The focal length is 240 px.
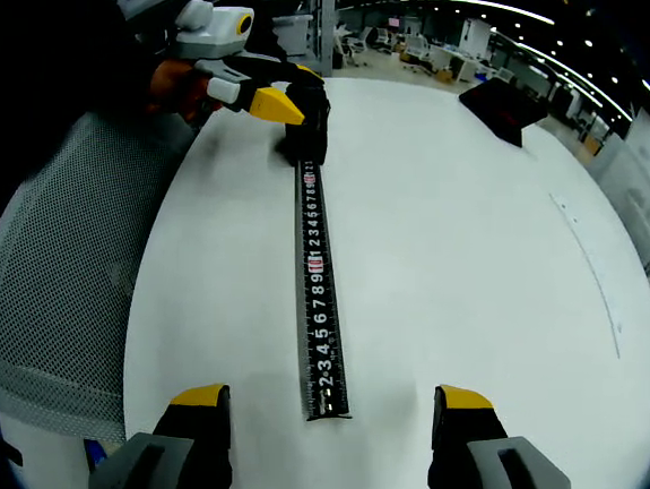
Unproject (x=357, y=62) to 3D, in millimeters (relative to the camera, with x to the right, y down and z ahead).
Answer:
(498, -3010, 3084)

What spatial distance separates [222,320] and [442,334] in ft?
0.521

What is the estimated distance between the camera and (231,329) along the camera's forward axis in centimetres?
15.1

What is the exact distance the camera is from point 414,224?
0.204 meters

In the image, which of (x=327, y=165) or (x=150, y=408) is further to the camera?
(x=327, y=165)

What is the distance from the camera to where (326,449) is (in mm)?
106

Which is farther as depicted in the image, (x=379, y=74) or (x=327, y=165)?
(x=379, y=74)

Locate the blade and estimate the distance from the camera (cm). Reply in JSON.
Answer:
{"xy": [314, 276], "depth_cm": 16.9}

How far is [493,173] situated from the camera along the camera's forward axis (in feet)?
0.864

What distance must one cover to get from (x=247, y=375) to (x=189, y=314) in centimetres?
6.6

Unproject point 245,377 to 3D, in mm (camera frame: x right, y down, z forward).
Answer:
(-52, 85, 132)

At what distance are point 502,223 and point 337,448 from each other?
0.851 feet

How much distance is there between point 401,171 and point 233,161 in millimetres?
200

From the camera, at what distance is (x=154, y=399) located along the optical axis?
0.378 feet

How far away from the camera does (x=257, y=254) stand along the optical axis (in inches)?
7.34

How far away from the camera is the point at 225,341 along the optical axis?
146mm

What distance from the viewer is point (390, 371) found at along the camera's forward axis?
0.135 metres

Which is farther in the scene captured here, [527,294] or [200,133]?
[200,133]
